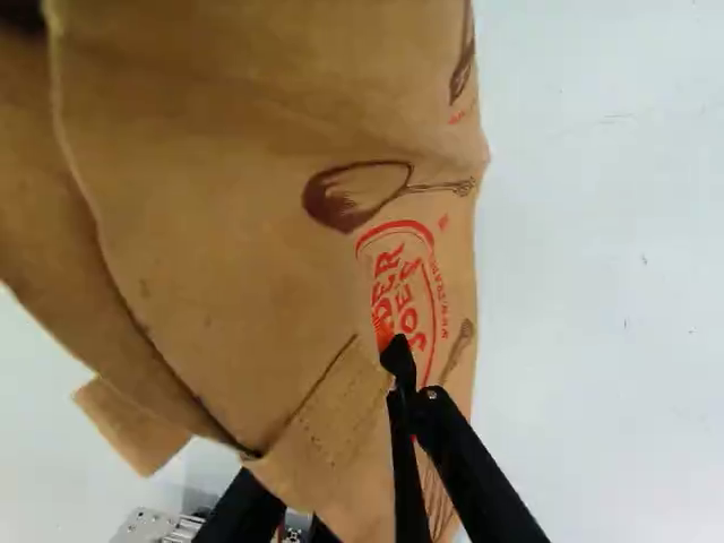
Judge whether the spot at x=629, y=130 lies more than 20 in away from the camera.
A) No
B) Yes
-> A
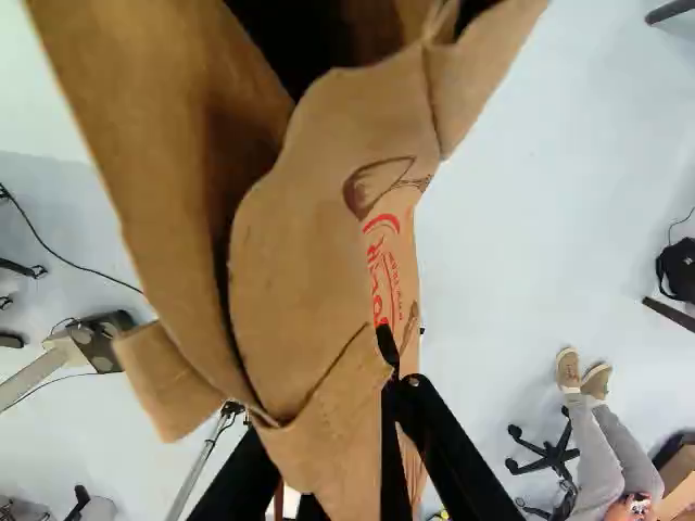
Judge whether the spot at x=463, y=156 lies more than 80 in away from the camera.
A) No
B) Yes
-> A
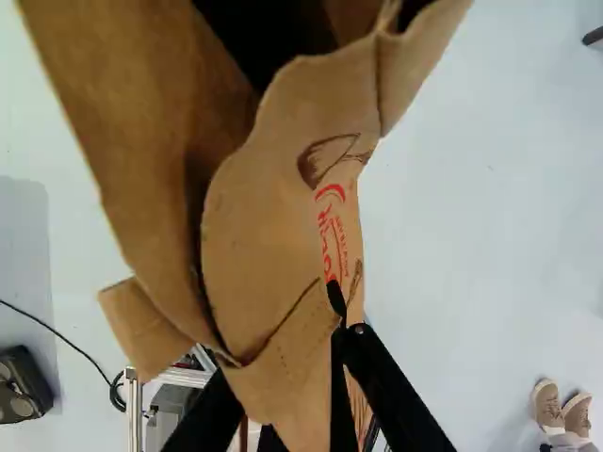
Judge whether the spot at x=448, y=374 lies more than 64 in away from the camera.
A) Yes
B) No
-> B
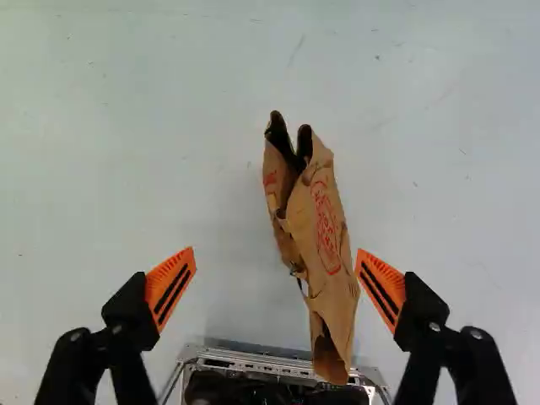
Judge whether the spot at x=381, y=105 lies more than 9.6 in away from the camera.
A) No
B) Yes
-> B
